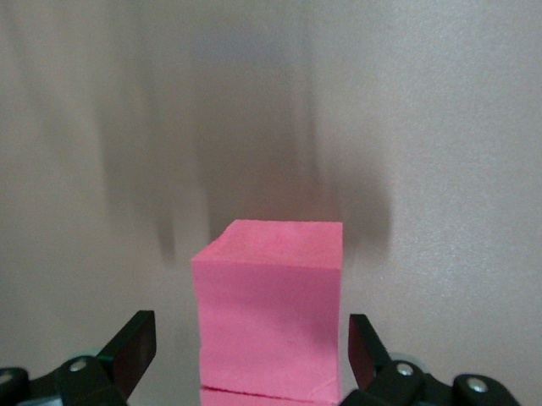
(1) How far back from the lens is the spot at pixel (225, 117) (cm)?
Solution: about 17.2cm
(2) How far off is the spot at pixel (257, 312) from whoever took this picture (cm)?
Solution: about 12.8cm
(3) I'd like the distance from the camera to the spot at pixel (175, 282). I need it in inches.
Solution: about 8.0in
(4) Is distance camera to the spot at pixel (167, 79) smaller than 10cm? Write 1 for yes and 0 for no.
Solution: 0
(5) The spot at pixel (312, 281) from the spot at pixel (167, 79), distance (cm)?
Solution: about 13.1cm
